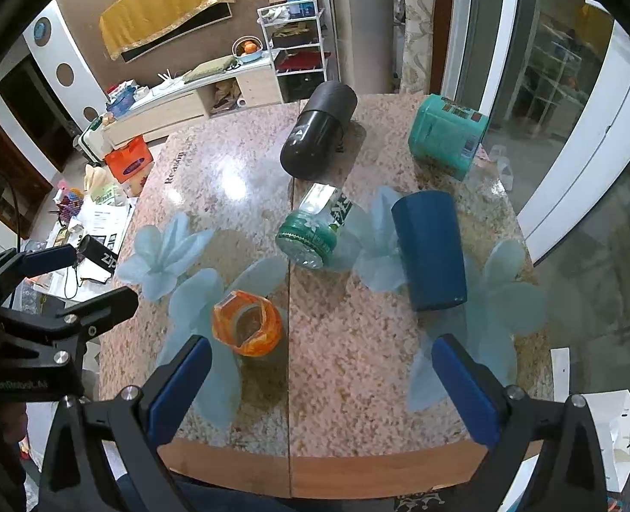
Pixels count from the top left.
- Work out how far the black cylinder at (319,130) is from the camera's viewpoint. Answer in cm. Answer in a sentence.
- From the lens, the black cylinder at (319,130) is about 32.4cm away.
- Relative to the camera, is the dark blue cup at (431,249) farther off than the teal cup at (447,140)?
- No
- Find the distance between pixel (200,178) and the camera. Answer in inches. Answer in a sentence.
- The distance from the camera to pixel (200,178) is 16.4in.
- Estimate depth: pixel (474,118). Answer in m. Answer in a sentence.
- Pixel (474,118) appears at a camera distance of 0.260m.
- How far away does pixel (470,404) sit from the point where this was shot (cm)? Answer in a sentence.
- The camera sees pixel (470,404) at a depth of 6.8cm.
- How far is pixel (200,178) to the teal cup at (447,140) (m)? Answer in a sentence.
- The real-world distance between pixel (200,178) and the teal cup at (447,140) is approximately 0.391m.
